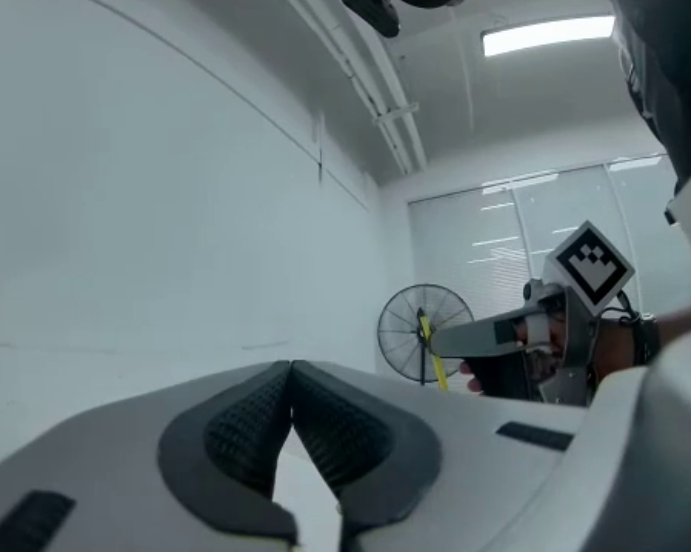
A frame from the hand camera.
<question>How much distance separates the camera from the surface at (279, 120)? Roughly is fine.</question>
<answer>It's 1003 millimetres away.</answer>
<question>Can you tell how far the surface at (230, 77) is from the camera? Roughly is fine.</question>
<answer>The depth is 699 millimetres.</answer>
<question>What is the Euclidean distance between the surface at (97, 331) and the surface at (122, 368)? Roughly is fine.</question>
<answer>It comes to 112 millimetres.</answer>
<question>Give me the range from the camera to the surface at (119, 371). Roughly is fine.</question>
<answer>379 millimetres, roughly.</answer>
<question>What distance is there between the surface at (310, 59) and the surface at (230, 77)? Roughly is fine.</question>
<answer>About 1190 millimetres.</answer>
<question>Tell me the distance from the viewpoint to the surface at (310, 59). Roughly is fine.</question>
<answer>The surface at (310, 59) sits about 1421 millimetres away.</answer>
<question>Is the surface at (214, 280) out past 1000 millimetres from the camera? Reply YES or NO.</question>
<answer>NO</answer>
